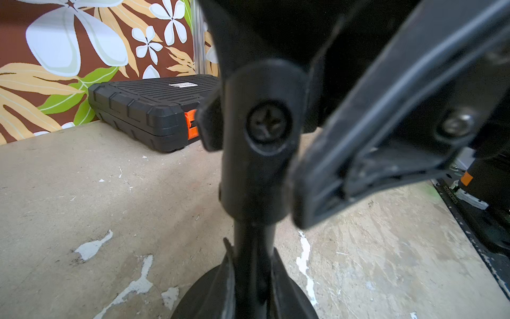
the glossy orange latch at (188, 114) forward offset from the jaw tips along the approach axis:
0.262 m.
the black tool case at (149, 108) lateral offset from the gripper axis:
Left by 0.173 m.
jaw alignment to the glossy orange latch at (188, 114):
Left by 0.118 m; up by 0.005 m.
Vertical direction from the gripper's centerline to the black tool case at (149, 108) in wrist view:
Up.
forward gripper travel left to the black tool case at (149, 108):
0.239 m.
